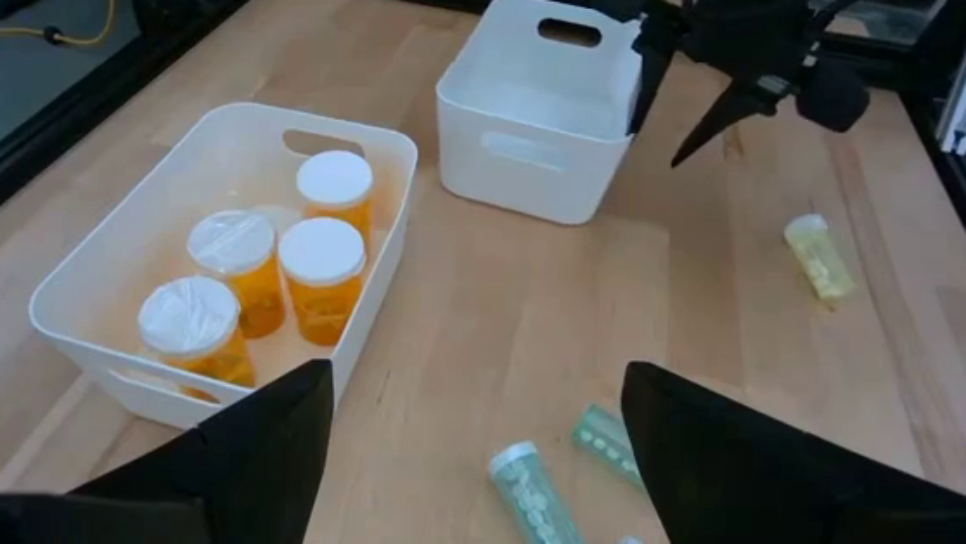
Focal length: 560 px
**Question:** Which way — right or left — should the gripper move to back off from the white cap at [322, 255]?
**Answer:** Right.

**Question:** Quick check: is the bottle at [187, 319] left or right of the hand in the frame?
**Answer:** Left.

